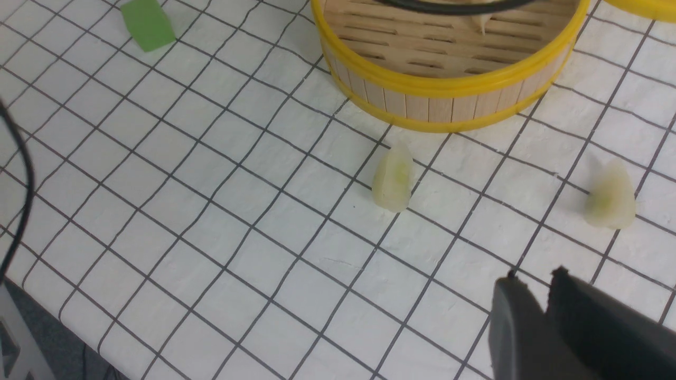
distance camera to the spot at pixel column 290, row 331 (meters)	0.359
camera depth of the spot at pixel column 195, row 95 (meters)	0.459
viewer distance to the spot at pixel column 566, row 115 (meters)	0.393
